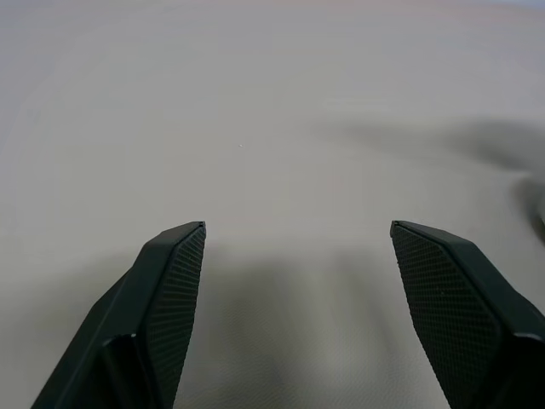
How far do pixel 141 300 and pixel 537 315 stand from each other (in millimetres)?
70

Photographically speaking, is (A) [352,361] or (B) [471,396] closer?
(B) [471,396]

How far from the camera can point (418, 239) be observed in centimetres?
8.4

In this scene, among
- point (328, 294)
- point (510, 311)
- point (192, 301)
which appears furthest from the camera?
point (328, 294)

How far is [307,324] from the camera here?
0.376 ft

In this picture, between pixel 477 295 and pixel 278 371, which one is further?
pixel 278 371

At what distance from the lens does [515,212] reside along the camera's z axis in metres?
0.16

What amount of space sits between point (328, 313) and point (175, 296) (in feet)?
0.21

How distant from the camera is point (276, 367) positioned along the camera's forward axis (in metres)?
0.10

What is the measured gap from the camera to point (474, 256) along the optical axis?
71 mm

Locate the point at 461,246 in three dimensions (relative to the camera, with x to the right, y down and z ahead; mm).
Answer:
(42, 8, 73)

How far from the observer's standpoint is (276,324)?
0.372 feet

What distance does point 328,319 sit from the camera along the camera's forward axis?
0.12 m

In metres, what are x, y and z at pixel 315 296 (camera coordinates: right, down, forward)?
(0.016, 0.032, 0.121)

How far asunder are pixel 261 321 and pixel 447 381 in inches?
2.31

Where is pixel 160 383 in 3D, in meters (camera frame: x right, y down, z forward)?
(-0.021, 0.033, 0.063)

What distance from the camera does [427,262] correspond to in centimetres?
7.9

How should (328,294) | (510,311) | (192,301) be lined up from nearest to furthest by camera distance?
1. (510,311)
2. (192,301)
3. (328,294)

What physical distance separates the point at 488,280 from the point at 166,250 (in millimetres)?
66

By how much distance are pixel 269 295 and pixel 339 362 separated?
32mm

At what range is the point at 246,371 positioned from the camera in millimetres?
102
